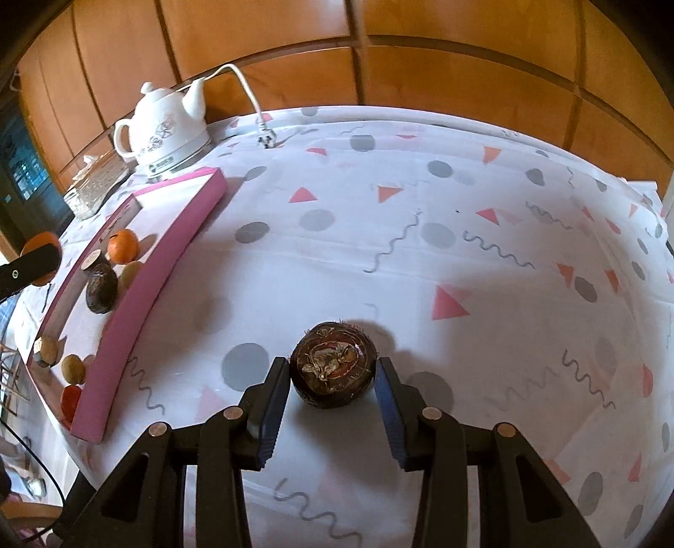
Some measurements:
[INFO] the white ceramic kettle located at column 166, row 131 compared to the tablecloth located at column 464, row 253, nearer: The tablecloth.
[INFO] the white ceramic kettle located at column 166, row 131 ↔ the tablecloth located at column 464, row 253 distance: 18 inches.
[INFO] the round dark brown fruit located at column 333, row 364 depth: 5 inches.
